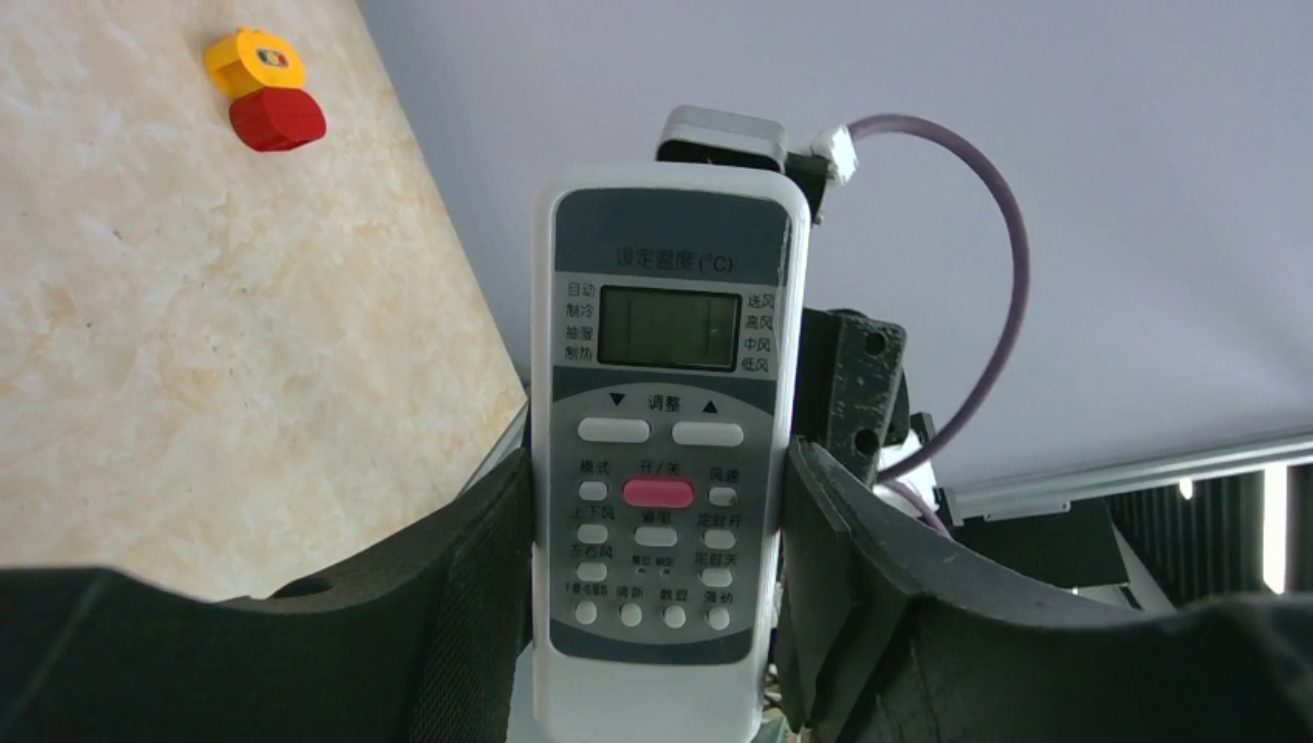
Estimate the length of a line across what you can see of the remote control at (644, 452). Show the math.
Physical span ≈ 5.0 cm
Endpoints: (531, 450), (784, 456)
Span in the image = √((784 - 531)² + (456 - 450)²) = 253 px
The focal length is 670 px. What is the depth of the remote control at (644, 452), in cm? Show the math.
Depth = focal length × physical span / span in the image = 670 × 5.0 / 253 = 13.2 cm
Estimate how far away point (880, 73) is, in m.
0.677
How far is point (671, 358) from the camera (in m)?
0.128
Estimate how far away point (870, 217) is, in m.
0.739
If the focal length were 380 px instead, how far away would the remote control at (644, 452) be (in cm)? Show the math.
Depth = focal length × physical span / span in the image = 380 × 5.0 / 253 = 7.5 cm
